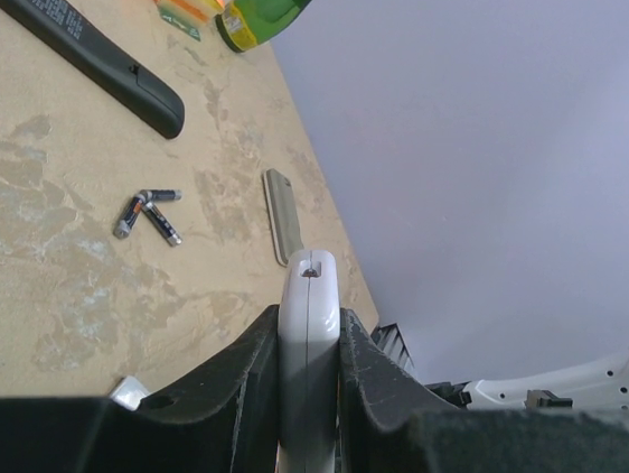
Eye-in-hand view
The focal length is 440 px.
From the camera's viewpoint, the farther of the point at [326, 381] and the point at [449, 396] is the point at [449, 396].
From the camera's viewpoint, the farther of the point at [275, 204] and the point at [302, 152] is the point at [302, 152].
From the camera's viewpoint, the farther of the point at [62, 332] and the point at [112, 165] is the point at [112, 165].
The point at [165, 8] sits 50 cm from the camera.
The vector from the point at [326, 381] to the point at [275, 204] has a length of 45 cm.
The vector from the point at [449, 396] to the point at [165, 8] has a length of 56 cm.
